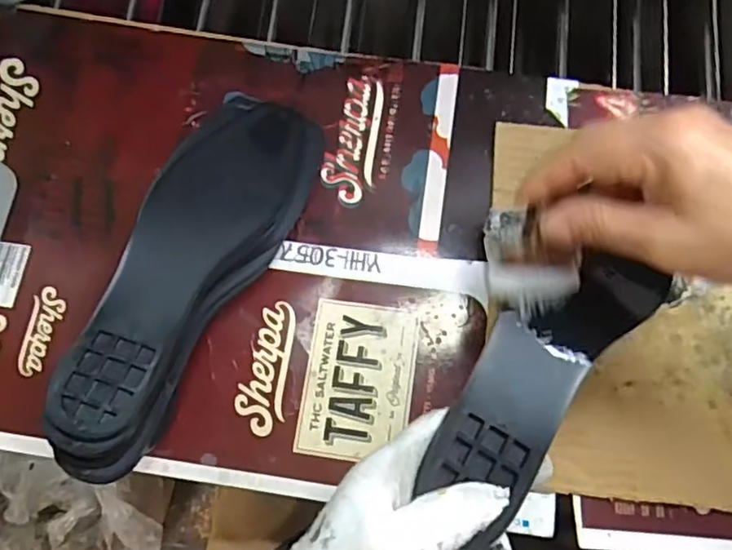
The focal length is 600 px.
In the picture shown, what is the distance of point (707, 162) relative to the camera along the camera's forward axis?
9.34 inches

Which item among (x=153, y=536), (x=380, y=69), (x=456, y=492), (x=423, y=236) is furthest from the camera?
(x=153, y=536)

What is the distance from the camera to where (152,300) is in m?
0.358

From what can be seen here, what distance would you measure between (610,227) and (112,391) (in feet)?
0.905

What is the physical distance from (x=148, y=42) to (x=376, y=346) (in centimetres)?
30.1

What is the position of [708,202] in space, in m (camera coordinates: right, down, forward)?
(0.135, -0.028, 0.237)

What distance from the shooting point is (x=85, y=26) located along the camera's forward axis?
0.479 meters

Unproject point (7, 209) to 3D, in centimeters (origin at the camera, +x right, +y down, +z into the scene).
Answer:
(-25.5, -4.7, 42.8)

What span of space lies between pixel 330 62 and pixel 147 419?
29.9 cm

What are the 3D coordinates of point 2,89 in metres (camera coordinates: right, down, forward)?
(-0.279, -0.142, 0.460)

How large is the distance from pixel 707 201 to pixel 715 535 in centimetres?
26.0

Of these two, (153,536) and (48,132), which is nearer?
(48,132)

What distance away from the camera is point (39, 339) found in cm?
41.2

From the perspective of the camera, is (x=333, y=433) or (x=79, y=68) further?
(x=79, y=68)

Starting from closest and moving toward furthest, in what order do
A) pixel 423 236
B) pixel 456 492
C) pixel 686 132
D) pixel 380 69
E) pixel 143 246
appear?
1. pixel 686 132
2. pixel 456 492
3. pixel 143 246
4. pixel 423 236
5. pixel 380 69

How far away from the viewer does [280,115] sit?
43.2 cm

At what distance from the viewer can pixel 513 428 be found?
296mm

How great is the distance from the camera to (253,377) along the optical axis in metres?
0.409

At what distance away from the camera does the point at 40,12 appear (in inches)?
19.04

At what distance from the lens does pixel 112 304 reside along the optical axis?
1.179 feet

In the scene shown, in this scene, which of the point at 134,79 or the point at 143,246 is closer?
the point at 143,246

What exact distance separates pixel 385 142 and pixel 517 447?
0.251 m

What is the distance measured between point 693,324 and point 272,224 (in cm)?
29.4
